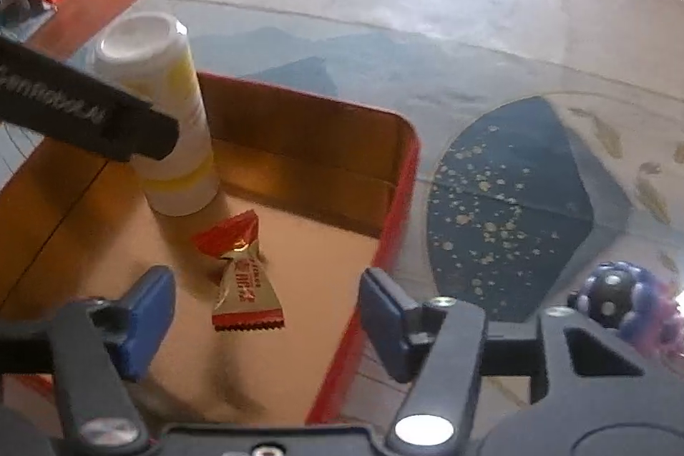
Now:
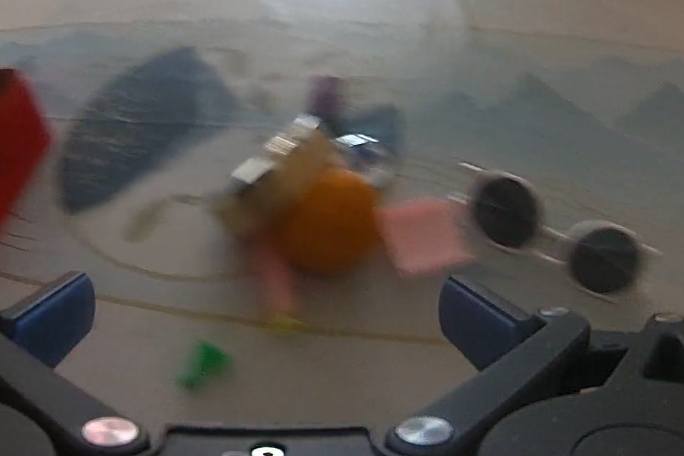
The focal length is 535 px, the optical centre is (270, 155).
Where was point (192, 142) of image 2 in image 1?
[596, 245]
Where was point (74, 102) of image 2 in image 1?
hidden
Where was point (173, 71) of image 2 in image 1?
[536, 130]
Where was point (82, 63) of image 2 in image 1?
[404, 87]
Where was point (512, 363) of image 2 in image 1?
on the gripper
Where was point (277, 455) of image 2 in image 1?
on the gripper
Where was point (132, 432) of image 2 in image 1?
on the gripper
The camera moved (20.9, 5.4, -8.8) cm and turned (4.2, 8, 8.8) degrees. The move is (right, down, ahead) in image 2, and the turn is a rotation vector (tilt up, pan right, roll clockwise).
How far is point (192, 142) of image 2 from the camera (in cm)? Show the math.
In image 1: (596, 245)
Lens distortion: too large to triangulate
Estimated depth ≈ 36.8 cm
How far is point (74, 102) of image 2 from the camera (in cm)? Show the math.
In image 1: hidden, so can't triangulate
Estimated depth ≈ 42.2 cm
